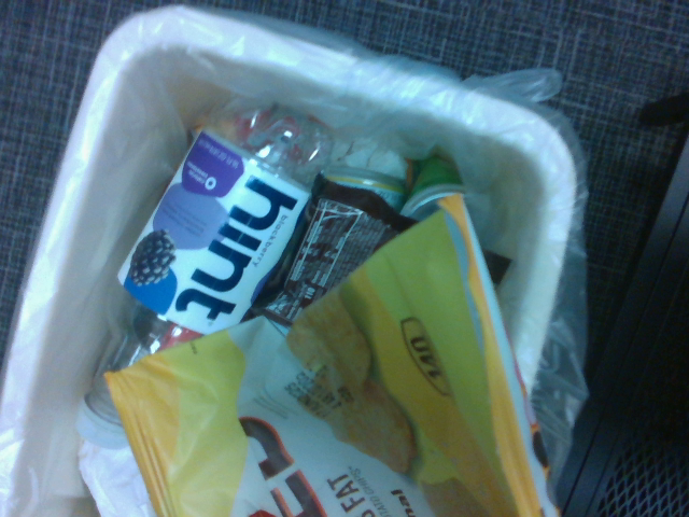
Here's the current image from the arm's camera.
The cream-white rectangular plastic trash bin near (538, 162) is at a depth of 272 mm.
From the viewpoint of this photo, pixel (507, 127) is 271 mm away.
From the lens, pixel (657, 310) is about 522 mm away.
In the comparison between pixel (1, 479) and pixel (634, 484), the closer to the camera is pixel (1, 479).
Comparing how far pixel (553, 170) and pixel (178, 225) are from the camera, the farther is pixel (178, 225).
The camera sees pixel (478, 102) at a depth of 271 mm.
